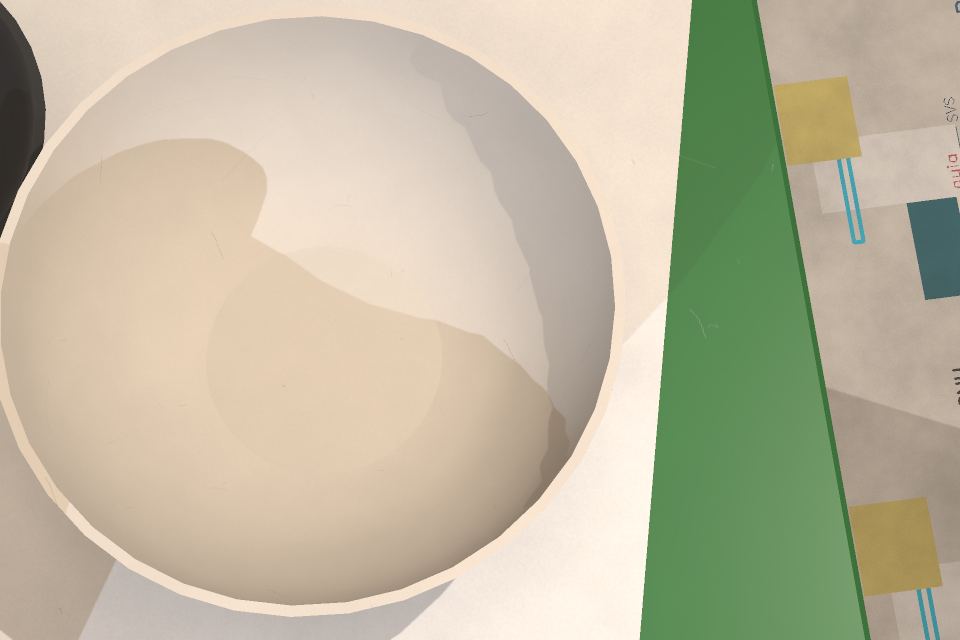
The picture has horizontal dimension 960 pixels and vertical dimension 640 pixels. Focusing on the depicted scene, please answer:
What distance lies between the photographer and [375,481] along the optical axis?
2.249ft

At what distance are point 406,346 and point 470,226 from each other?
4.0 centimetres

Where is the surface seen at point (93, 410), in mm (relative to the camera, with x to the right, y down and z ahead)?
(-110, 26, 672)

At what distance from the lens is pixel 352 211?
70.8 centimetres

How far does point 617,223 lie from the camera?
0.713 m

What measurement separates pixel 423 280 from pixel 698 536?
0.365ft

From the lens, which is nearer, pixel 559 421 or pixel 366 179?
pixel 559 421

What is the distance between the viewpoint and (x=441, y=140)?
69.1 centimetres

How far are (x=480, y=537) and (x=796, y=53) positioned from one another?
104.3cm

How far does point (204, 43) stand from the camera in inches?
26.20

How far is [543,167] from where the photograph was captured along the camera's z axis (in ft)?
2.195

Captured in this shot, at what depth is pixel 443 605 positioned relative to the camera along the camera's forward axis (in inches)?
26.79

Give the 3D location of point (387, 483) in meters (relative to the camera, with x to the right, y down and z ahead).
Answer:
(-0.027, 0.048, 0.685)

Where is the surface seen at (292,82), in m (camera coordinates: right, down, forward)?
(-0.055, -0.069, 0.687)

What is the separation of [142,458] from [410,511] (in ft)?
0.257

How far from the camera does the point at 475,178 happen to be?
691 millimetres

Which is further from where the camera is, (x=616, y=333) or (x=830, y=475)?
(x=830, y=475)

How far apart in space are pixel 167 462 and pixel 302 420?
4.2 cm

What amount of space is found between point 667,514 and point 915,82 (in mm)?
995

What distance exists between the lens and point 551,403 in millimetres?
667
